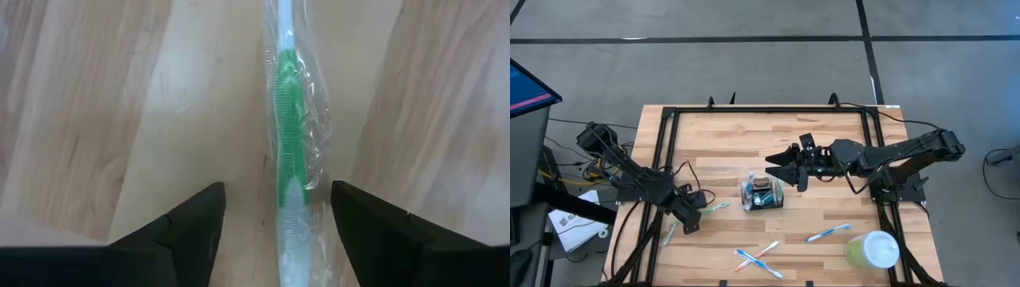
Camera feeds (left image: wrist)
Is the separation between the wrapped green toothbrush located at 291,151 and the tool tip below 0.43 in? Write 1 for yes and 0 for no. 0
